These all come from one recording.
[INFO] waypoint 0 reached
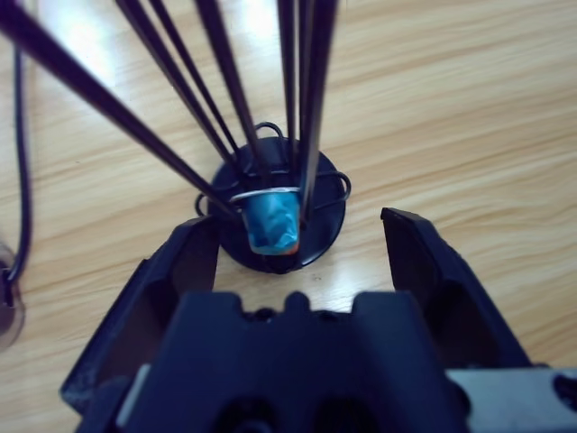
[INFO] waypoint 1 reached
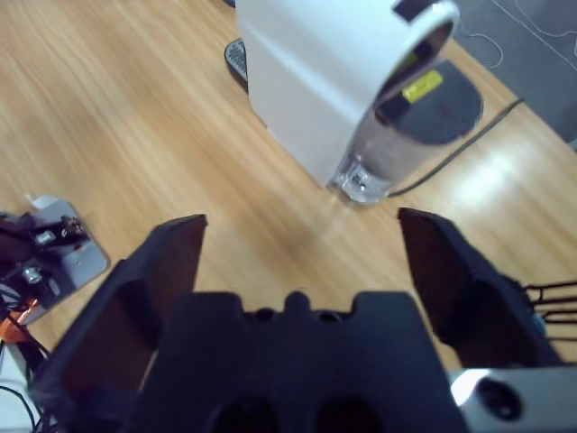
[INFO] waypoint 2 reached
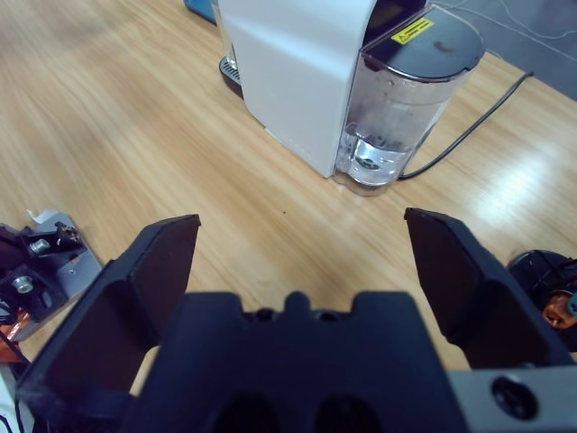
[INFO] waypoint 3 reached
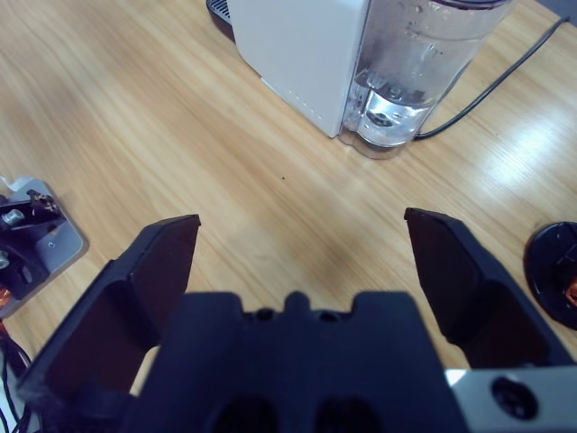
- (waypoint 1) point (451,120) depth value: 228 millimeters
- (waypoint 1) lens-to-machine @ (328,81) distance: 243 millimeters
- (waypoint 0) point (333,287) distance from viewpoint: 211 millimeters
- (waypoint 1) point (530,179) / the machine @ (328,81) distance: 407 millimeters
